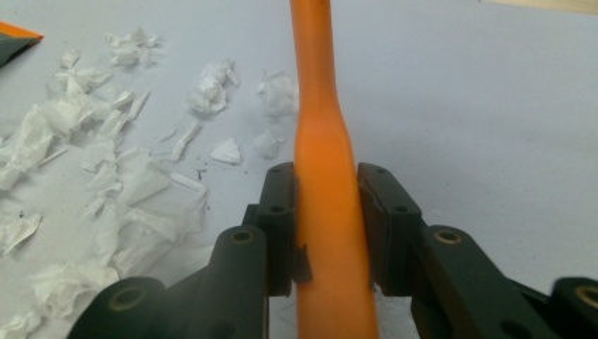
Between the spot at pixel (234, 84) and the spot at pixel (460, 240), the more distant from the lens is the spot at pixel (234, 84).
Between the spot at pixel (202, 119) and the spot at pixel (326, 271), the more distant from the lens is the spot at pixel (202, 119).
Between the spot at pixel (368, 76) and the spot at pixel (157, 206), the more distant from the lens is the spot at pixel (368, 76).
Looking through the camera, the spot at pixel (288, 65) is about 23.3 centimetres away.
The distance separating the spot at pixel (157, 206) and the spot at pixel (460, 240) is roughly 16.8 centimetres.
distance from the spot at pixel (234, 84) to the spot at pixel (326, 271) is roughly 18.2 centimetres
